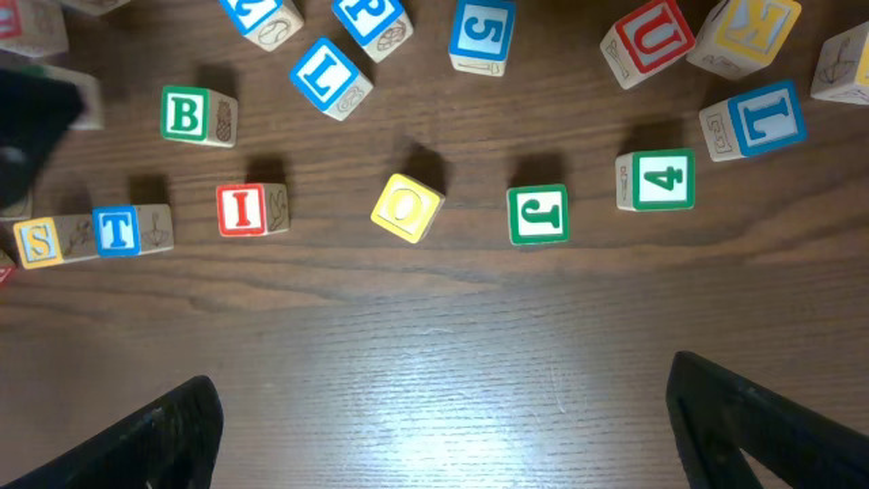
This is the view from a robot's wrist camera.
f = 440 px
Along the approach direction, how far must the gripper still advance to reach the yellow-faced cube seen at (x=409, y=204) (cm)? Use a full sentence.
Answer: To be level with the yellow-faced cube seen at (x=409, y=204), the gripper must still advance 15.5 centimetres.
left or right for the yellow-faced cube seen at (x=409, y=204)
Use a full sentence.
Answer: With respect to the fingers, the yellow-faced cube seen at (x=409, y=204) is located on the left.
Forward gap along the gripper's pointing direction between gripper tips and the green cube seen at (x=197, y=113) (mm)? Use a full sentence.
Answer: In the gripper's forward direction, the gap from the tips to the green cube seen at (x=197, y=113) measures 186 millimetres.
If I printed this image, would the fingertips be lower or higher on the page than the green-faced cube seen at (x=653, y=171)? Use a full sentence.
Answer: The fingertips are lower in the image.
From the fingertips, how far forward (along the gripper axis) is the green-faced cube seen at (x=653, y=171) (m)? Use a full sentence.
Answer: Projected onto the approach axis, the distance from the fingertips to the green-faced cube seen at (x=653, y=171) comes to 0.146 metres.
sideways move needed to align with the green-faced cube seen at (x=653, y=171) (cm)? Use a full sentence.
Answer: The sideways correction needed to align the end effector with the green-faced cube seen at (x=653, y=171) is 11.2 centimetres right.
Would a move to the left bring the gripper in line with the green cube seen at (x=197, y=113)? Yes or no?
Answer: yes
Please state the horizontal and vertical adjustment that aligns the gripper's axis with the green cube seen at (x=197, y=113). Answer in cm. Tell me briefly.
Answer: You'd move 13.5 centimetres left and 3.4 centimetres up.
